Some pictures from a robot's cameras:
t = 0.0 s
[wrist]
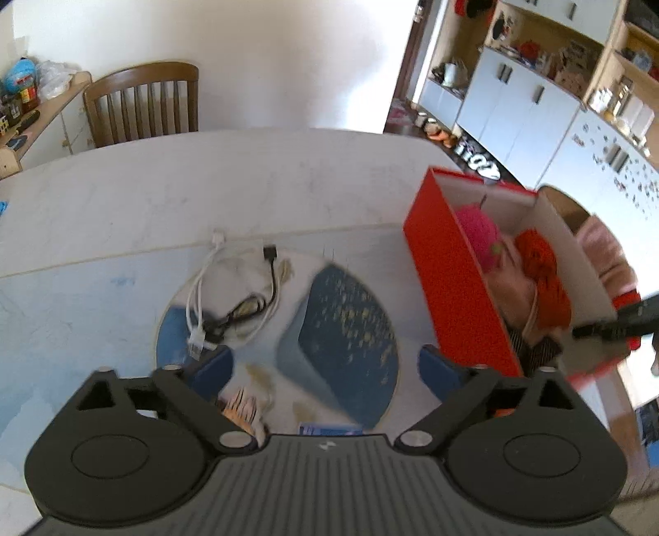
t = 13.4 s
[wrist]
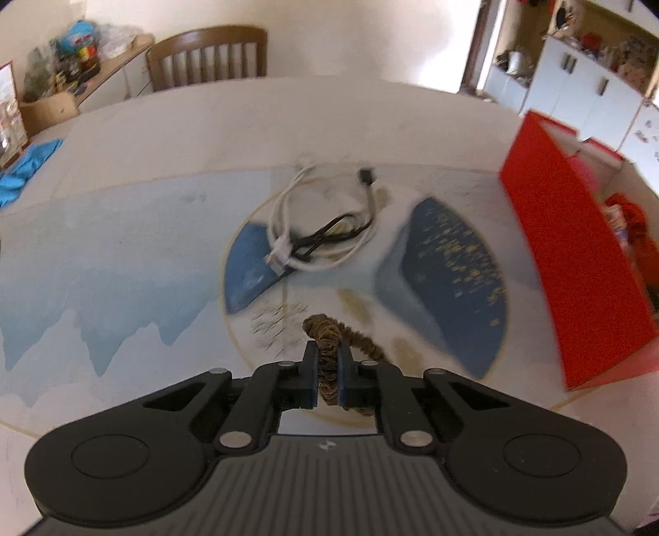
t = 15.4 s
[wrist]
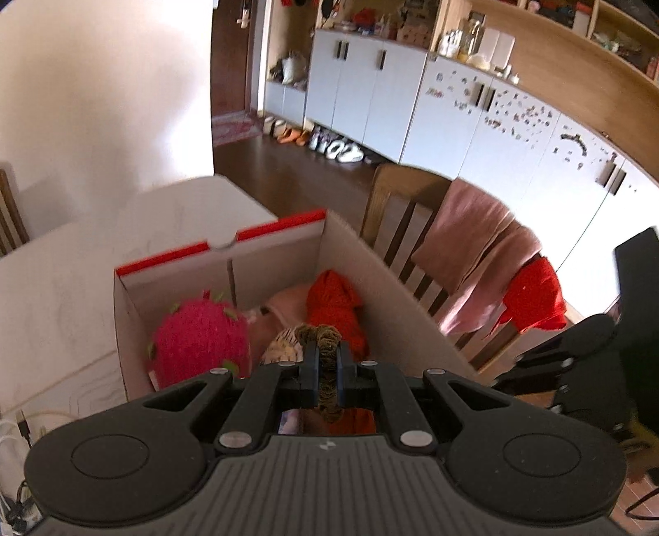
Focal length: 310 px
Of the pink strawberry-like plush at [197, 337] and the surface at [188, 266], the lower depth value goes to the pink strawberry-like plush at [197, 337].
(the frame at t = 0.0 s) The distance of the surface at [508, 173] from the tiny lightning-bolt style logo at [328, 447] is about 2459 mm.
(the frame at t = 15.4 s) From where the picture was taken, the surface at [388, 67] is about 1567 mm away.
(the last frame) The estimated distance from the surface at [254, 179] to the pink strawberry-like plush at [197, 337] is 1864 mm.
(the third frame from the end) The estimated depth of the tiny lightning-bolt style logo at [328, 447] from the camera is 57 mm.
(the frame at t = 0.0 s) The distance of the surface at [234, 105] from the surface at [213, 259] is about 972 mm.
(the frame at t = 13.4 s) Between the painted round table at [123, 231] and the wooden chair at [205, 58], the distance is 944 mm.
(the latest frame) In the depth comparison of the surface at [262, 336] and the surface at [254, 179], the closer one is the surface at [262, 336].
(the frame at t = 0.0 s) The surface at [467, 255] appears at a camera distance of 255 mm.
